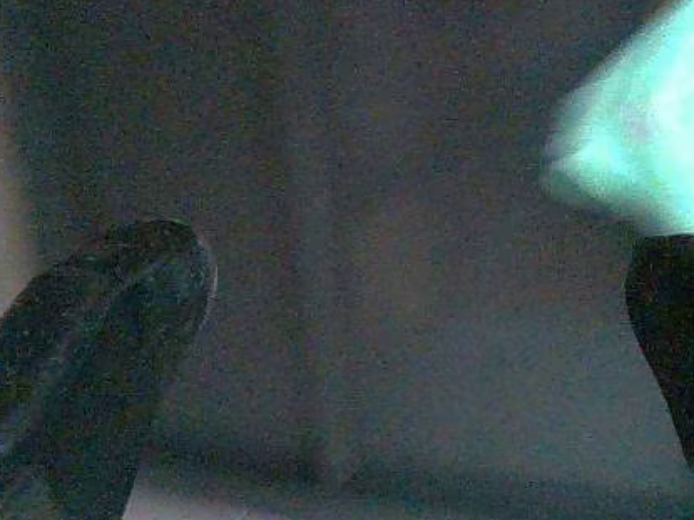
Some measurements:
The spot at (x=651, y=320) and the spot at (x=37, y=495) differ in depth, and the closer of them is the spot at (x=37, y=495).
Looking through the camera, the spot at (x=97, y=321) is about 3 inches away.
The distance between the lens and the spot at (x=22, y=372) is 2 inches.
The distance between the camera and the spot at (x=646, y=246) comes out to 4 inches.
